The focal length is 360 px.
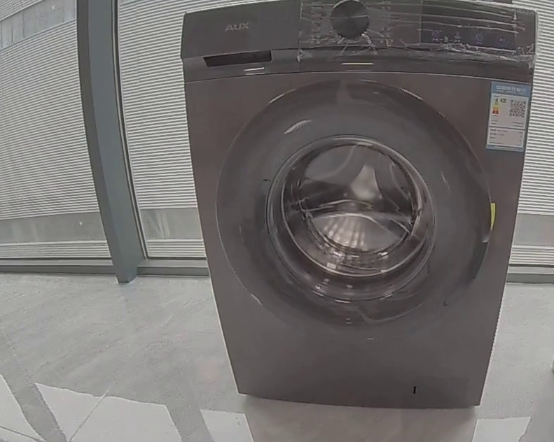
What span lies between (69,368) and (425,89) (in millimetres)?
1215

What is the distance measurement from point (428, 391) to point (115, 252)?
1392 millimetres

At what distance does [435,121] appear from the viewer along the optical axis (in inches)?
21.06

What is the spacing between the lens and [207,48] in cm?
60.7

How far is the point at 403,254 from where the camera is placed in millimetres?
617

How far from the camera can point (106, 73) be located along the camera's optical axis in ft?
4.793

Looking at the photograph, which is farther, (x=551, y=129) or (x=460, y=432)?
(x=551, y=129)

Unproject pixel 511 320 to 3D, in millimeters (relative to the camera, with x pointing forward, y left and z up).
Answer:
(988, -750, -316)

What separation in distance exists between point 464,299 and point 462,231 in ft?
0.470

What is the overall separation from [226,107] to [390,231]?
353 mm

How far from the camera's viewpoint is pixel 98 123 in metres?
1.454

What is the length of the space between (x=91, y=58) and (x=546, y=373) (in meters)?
1.878

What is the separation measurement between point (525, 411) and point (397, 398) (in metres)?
0.318

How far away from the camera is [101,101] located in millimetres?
1457

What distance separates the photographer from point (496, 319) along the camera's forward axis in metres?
0.596

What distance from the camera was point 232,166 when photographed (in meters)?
0.636

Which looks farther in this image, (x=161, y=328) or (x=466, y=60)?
(x=161, y=328)

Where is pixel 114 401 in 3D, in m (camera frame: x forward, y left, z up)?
(0.903, 0.455, -0.452)

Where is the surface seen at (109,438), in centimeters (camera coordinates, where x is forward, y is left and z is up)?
(77.5, 42.7, -48.6)

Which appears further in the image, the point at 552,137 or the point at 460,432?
the point at 552,137

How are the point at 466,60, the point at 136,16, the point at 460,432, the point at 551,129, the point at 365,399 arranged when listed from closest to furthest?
1. the point at 466,60
2. the point at 460,432
3. the point at 365,399
4. the point at 551,129
5. the point at 136,16

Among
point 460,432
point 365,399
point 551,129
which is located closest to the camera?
point 460,432

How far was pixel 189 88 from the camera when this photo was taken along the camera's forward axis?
64.9 centimetres
